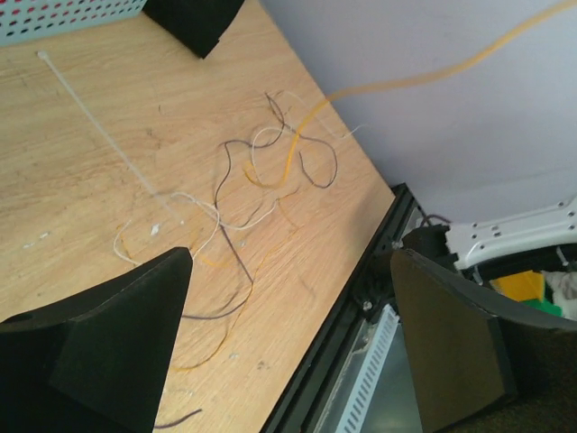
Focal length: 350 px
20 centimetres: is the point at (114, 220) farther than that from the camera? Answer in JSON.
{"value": true}

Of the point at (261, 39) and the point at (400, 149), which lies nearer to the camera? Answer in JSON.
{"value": "point at (261, 39)"}

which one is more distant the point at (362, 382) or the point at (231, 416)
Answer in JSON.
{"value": "point at (362, 382)"}

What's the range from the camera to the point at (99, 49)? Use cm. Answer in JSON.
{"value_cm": 44.0}

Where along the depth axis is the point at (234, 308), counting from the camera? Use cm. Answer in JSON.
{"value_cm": 42.7}

